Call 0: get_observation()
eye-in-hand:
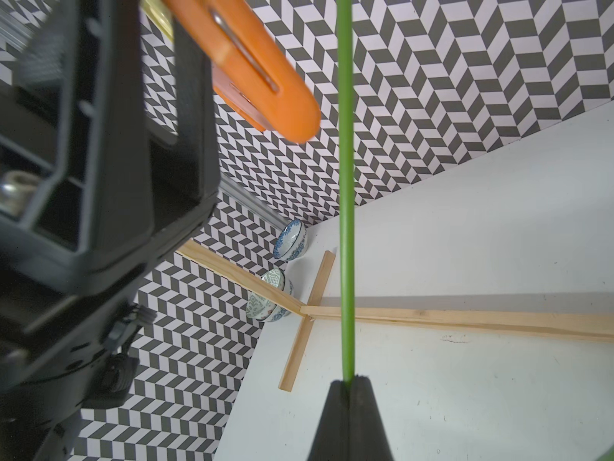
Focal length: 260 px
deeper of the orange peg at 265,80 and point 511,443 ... point 511,443
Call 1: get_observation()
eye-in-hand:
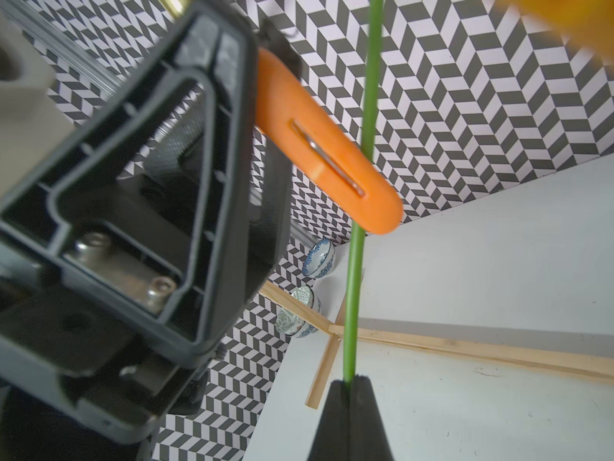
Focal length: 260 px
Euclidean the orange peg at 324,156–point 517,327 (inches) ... 14
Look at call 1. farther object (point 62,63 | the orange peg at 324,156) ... point 62,63
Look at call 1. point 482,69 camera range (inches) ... 12
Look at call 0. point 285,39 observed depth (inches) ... 15
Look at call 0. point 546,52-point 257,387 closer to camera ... point 546,52
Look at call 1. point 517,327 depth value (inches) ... 11
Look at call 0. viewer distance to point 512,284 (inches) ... 11
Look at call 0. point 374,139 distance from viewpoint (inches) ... 18
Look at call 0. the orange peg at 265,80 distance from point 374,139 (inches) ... 17
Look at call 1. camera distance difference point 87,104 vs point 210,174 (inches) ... 22
